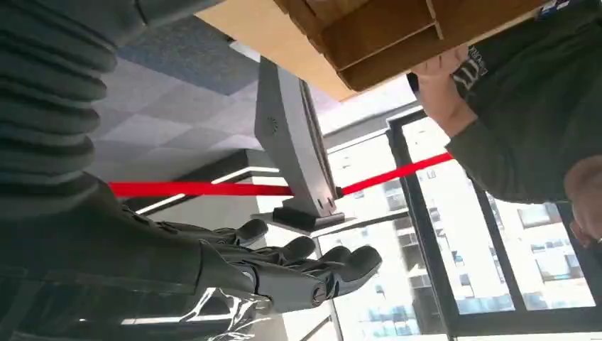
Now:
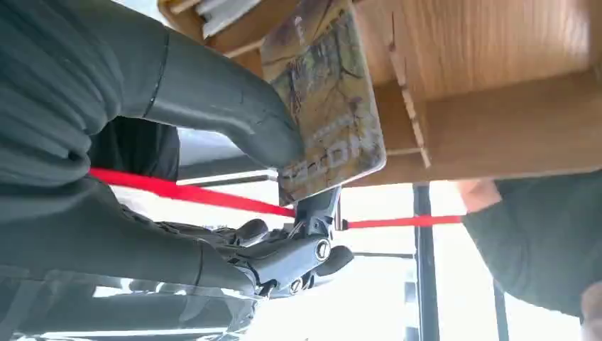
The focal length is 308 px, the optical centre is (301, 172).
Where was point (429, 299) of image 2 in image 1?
[432, 250]
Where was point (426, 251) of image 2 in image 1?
[418, 205]
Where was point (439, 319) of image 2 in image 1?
[444, 266]
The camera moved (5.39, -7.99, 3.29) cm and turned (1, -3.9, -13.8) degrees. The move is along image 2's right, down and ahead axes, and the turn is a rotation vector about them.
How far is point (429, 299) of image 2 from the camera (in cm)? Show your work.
Match in image 1: (432, 250)
Lens distortion: small
Corrected for the turn = (432, 250) rotated by (-1, 3.9, 13.8) degrees = (434, 291)
Parallax in y = 291 - 299 = -8 px, too small to triangulate
Depth by eye: about 311.9 cm
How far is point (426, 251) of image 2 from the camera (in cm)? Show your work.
Match in image 1: (418, 205)
Lens distortion: small
Corrected for the turn = (418, 205) rotated by (-1, 3.9, 13.8) degrees = (430, 242)
Parallax in y = 242 - 251 = -9 px, too small to triangulate
Depth by eye: about 323.5 cm
